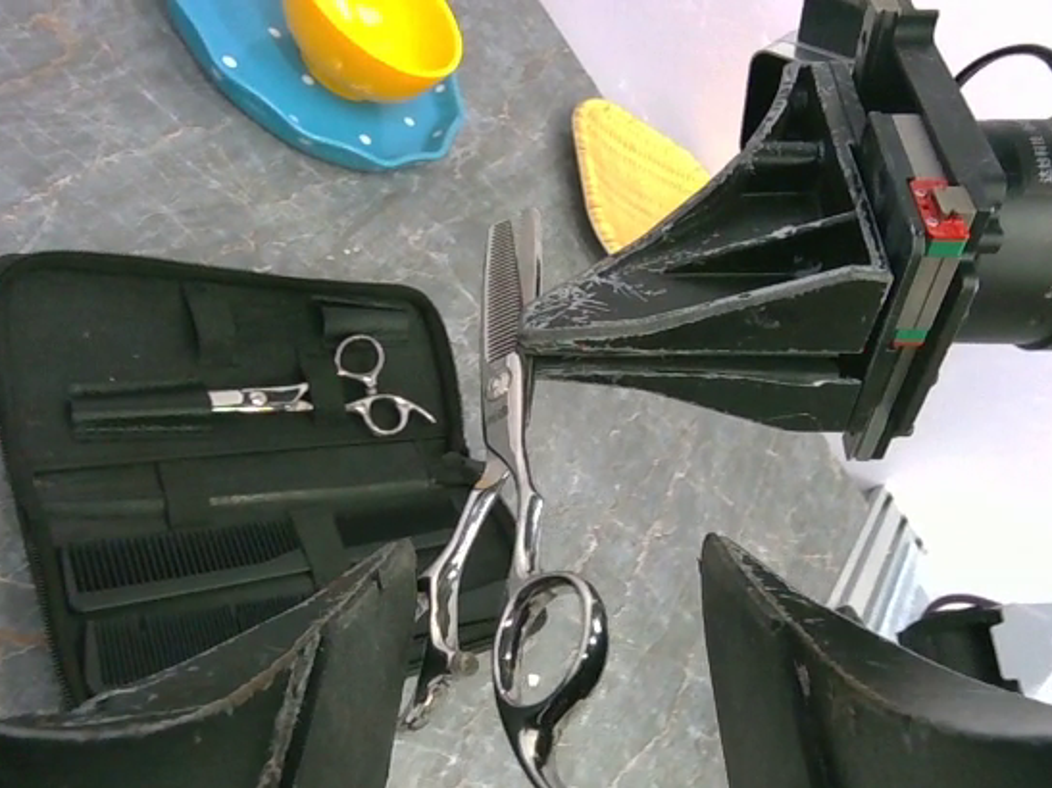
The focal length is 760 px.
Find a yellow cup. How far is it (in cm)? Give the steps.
Location: (374, 49)
Opposite edges: (300, 50), (462, 50)
Size in the image = 462 - 300 = 162 px
Real size ~ 9.7 cm
Depth = focal length * real size / size in the image = 760 * 9.7 / 162 = 45.5 cm
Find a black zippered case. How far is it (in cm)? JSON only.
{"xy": [177, 519], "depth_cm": 31.2}
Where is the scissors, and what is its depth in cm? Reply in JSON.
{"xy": [506, 260], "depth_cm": 19.4}
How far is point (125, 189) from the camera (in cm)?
36.3
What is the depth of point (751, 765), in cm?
8.8
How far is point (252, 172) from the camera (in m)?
0.417
